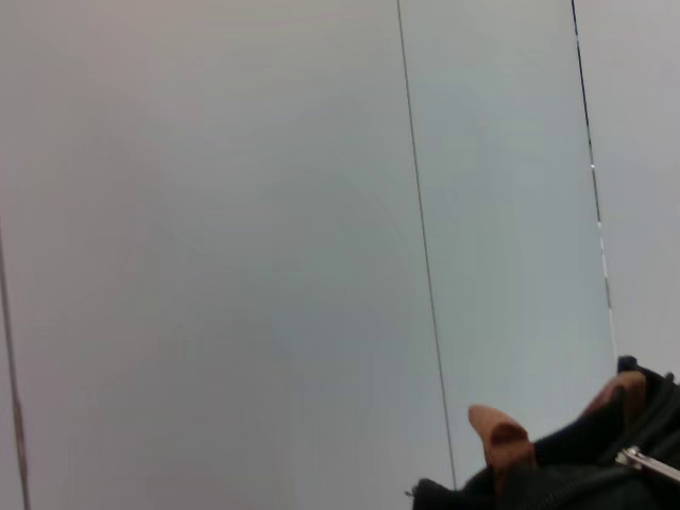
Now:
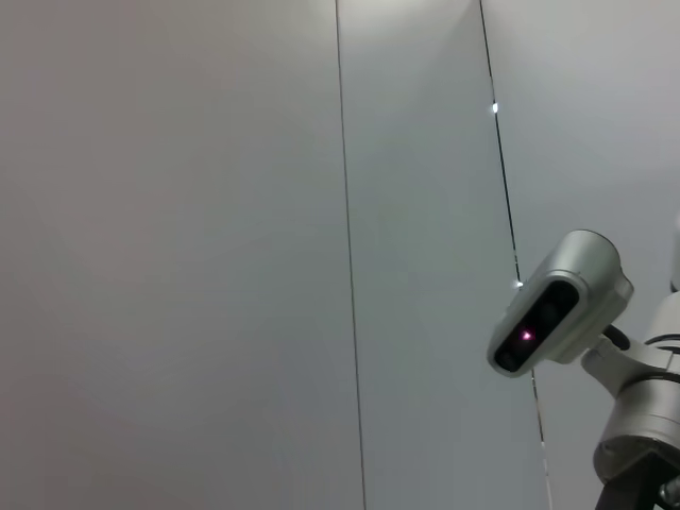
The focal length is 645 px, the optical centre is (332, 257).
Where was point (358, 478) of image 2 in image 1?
[422, 253]
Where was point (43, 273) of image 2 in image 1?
[99, 65]
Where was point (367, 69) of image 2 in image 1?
out of view
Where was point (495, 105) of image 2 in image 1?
out of view
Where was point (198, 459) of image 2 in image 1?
[273, 240]
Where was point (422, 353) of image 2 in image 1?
[480, 131]
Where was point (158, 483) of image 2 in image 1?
[241, 262]
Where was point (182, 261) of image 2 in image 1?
[232, 46]
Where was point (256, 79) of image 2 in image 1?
out of view
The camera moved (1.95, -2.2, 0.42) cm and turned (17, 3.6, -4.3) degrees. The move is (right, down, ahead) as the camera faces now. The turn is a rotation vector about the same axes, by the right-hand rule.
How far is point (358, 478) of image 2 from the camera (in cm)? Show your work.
Same point in image 1: (422, 253)
Lens distortion: small
Without the rotation = (422, 253) rotated by (-17, -3.6, 4.3) degrees = (376, 455)
Disparity in y = 455 - 478 = -23 px
Pixels from centre = 455 - 257 = 198 px
Depth = (focal length * move down - pixels from centre * move ahead) / disparity = (645 * (-2.2) - 198 * 0.42) / (-23) = (-1419 - 83.16) / (-23) = -1502.16 / (-23) = 65.3 cm
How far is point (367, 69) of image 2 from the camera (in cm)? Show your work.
Same point in image 1: out of view, so can't triangulate
Depth by eye: about 87.0 cm
